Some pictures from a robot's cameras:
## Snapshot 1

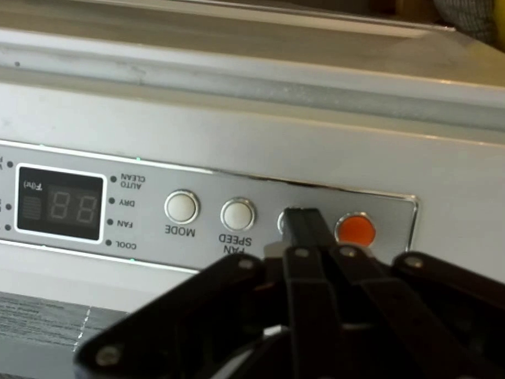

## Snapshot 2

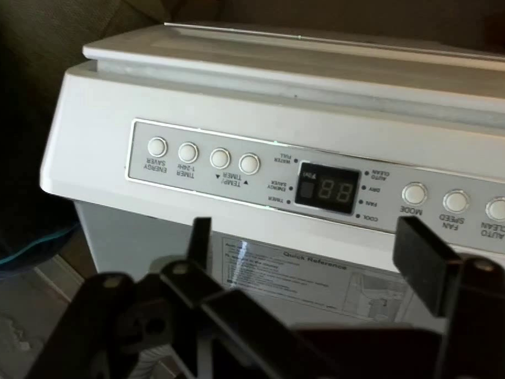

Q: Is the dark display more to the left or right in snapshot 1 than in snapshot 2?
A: left
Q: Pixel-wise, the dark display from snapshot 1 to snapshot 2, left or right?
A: right
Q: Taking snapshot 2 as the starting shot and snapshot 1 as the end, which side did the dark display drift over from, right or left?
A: right
